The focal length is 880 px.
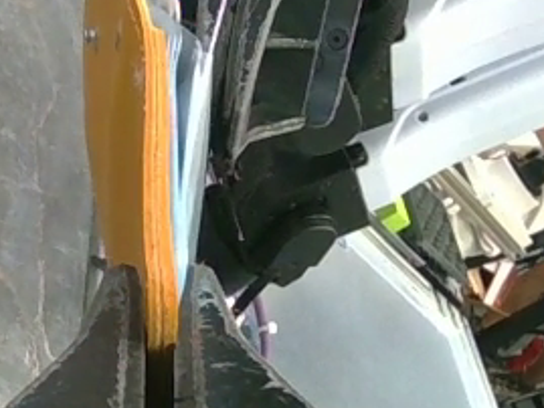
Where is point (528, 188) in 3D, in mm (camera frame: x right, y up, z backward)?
(428, 27, -1534)

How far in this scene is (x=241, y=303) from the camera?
20.00 inches

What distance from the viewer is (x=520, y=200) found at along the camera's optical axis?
1.530 metres

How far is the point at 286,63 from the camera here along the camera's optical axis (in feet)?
0.811

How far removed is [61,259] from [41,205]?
1.42 inches

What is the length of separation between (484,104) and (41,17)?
1.065ft

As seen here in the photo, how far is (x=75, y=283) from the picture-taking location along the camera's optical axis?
1.549 ft

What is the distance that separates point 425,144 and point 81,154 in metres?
0.219

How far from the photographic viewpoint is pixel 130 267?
0.428 ft

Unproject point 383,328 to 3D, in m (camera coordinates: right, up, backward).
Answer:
(0.101, -0.115, -0.836)

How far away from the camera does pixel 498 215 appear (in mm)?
1488

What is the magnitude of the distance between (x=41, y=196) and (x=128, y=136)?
14.39 inches

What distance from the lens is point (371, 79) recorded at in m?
0.391

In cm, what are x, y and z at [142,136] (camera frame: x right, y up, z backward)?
(-2.0, 1.0, -13.0)

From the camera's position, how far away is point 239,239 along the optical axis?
47.3cm

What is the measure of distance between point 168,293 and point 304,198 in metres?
0.338

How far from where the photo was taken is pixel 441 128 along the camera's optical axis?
1.517 ft
